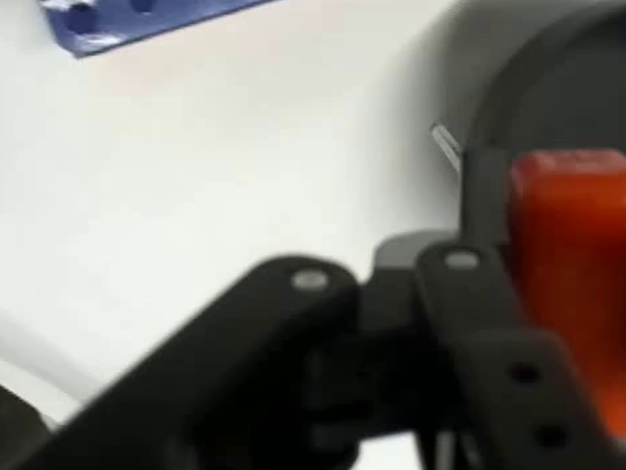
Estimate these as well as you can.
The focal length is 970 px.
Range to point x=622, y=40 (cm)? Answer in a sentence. The camera is separated from point x=622, y=40 by 41.5 cm.
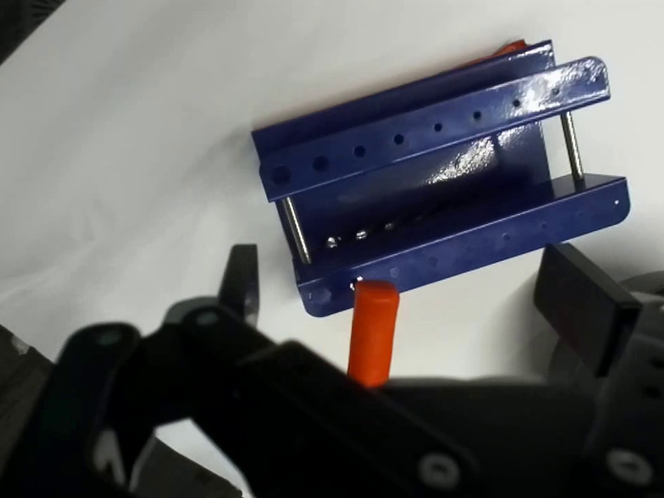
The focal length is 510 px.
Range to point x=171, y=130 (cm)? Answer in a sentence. The camera is separated from point x=171, y=130 by 31.1 cm.
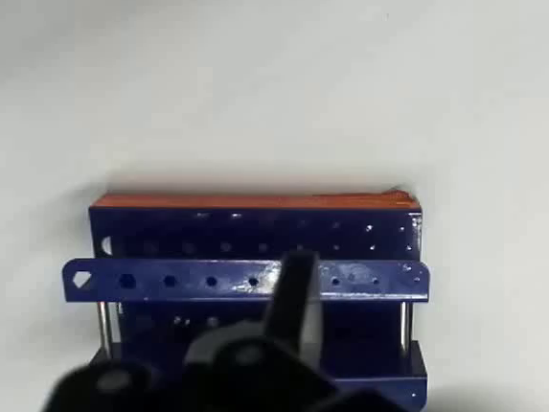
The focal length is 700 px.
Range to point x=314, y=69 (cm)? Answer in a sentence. The camera is separated from point x=314, y=69 by 41.2 cm.
